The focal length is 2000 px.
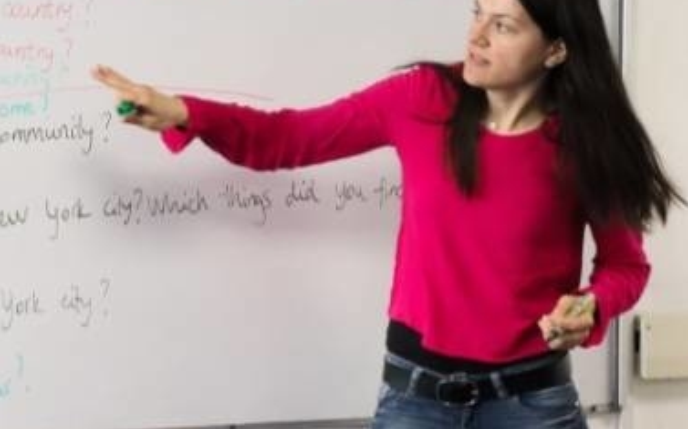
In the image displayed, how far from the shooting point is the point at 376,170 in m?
4.17

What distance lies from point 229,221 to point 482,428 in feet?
2.44

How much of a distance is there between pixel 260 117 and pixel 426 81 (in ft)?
1.03

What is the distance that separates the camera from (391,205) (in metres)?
4.19

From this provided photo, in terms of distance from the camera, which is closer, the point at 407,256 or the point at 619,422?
the point at 407,256

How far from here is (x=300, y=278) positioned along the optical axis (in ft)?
13.4

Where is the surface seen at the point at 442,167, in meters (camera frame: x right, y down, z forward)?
(0.18, -0.08, 3.61)

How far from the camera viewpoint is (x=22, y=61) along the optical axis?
12.4ft

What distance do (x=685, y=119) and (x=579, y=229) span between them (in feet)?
2.97

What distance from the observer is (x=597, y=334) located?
3.52 metres

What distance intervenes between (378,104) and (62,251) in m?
0.67

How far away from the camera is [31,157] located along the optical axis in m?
3.80

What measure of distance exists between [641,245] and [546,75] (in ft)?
1.24

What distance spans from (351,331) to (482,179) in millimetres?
688

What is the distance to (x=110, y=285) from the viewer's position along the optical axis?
153 inches

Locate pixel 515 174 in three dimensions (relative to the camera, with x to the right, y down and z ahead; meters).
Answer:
(0.30, -0.07, 3.58)

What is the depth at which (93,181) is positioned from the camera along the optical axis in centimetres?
385

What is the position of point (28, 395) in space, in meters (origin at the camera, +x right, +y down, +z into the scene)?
(-0.60, 0.35, 3.81)

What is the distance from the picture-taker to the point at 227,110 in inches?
145
